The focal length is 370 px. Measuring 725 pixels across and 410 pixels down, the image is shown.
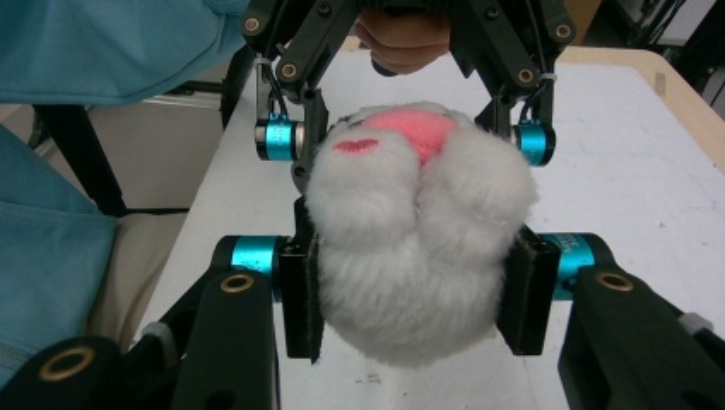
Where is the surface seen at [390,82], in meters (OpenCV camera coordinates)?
(0.035, -0.149, 0.456)

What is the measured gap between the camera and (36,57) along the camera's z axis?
29.9 cm

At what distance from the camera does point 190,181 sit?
3.876 ft

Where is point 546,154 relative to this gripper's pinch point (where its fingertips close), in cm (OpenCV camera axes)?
(6.4, -2.6, 3.4)

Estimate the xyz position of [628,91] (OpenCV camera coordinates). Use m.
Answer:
(0.334, -0.142, 0.463)

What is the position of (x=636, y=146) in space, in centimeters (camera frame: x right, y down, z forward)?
(29.4, -6.3, 39.5)

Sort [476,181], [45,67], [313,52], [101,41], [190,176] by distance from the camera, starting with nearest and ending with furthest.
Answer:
[476,181] < [313,52] < [101,41] < [45,67] < [190,176]

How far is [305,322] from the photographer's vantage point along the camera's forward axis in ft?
0.268

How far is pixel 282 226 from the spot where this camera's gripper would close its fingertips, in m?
0.214

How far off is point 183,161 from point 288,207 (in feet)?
3.516

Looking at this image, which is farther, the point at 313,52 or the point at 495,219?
the point at 313,52

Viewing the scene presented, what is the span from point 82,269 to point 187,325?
426 mm

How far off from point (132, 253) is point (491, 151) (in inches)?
19.35

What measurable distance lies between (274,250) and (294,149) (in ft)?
0.245

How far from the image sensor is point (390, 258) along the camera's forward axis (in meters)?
0.079

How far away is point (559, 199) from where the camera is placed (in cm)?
34.2

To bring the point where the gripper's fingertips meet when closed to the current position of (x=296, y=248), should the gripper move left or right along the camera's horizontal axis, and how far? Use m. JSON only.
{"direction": "left", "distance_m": 0.023}

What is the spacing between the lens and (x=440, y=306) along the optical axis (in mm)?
82

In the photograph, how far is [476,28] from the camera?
0.470 feet

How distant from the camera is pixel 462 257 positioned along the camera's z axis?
0.081 m

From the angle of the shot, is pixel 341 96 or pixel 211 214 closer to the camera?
pixel 211 214

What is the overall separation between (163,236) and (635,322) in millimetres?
511

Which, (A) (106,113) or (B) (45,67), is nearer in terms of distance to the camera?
(B) (45,67)

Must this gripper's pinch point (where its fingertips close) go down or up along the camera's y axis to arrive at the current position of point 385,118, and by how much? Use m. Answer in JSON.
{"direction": "up", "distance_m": 0.028}

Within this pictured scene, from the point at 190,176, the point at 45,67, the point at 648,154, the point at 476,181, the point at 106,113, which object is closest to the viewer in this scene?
the point at 476,181

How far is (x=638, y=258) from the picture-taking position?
0.302 meters

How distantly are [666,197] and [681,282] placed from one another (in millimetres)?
97
